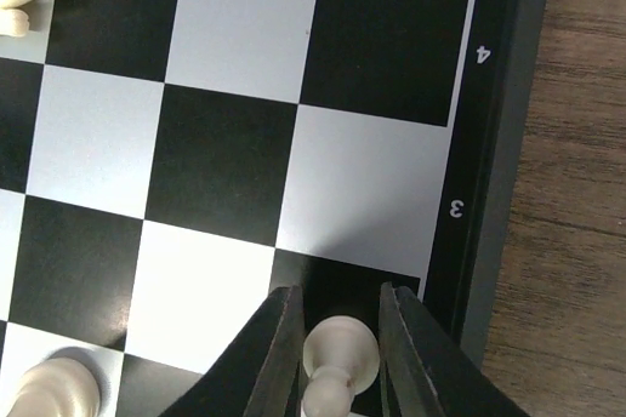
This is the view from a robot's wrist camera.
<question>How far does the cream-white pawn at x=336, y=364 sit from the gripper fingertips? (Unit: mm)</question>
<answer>9 mm</answer>
